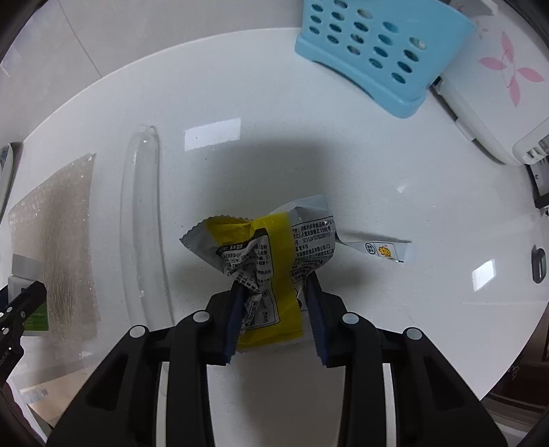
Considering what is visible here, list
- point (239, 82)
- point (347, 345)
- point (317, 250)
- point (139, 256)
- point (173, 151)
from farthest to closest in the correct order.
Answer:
point (239, 82) → point (173, 151) → point (139, 256) → point (317, 250) → point (347, 345)

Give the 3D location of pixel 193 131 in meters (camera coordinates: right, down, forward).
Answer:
(-0.068, -0.077, 0.160)

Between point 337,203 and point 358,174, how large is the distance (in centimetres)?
3.1

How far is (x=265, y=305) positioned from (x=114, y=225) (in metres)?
0.14

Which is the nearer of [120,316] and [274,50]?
[120,316]

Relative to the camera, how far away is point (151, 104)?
0.555ft

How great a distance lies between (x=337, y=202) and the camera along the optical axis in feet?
0.48

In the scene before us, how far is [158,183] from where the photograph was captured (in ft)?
0.48

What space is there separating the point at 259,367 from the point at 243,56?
290 mm

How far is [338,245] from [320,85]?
154 mm

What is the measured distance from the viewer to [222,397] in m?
0.11

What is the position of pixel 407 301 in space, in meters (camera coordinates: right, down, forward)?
(0.099, 0.058, 0.131)

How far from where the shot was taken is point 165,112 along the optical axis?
0.17 meters

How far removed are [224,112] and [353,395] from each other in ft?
0.65

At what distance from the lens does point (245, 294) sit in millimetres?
97

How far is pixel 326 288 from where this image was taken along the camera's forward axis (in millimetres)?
133

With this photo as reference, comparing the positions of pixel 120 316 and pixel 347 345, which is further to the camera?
pixel 120 316

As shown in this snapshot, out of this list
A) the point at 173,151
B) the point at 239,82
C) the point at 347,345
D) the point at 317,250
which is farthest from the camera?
the point at 239,82

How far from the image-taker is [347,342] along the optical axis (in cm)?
6.5

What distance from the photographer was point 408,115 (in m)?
0.17

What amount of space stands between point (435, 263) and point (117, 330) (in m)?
0.26

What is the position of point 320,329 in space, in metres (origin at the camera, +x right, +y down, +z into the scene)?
(0.017, 0.040, 0.073)

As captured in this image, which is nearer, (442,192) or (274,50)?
(442,192)
